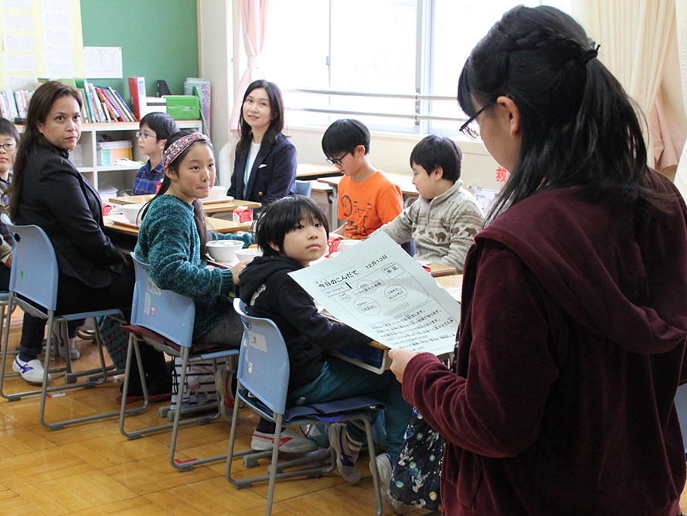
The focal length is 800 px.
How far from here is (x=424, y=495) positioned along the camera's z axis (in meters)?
2.03

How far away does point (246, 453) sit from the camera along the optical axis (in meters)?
2.90

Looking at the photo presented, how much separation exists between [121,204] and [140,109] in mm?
2986

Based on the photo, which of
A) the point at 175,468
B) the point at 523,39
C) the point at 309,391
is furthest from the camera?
the point at 175,468

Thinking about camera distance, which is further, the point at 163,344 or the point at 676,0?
the point at 676,0

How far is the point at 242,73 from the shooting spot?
7.26 metres

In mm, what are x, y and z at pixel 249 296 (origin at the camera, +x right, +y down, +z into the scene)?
(-287, 119, 2464)

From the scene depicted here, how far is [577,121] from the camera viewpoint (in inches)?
36.0

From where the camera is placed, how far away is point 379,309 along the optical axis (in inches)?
59.3

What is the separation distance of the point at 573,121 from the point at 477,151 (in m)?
4.23

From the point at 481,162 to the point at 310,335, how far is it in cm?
297

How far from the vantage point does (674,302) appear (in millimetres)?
934

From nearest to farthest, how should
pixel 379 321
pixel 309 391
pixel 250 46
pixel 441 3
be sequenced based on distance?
pixel 379 321, pixel 309 391, pixel 441 3, pixel 250 46

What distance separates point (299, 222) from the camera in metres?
2.46

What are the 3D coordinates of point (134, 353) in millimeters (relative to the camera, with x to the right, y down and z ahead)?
(-899, 413, 3451)

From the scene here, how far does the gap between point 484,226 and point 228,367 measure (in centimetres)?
239

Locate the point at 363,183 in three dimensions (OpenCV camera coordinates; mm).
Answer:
(92, -341, 3705)

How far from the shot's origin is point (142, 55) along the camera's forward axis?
7312 mm

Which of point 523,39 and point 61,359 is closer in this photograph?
point 523,39

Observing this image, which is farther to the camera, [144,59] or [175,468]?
[144,59]

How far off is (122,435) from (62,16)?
470 cm

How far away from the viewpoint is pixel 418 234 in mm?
3204

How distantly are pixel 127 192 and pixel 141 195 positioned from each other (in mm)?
2362
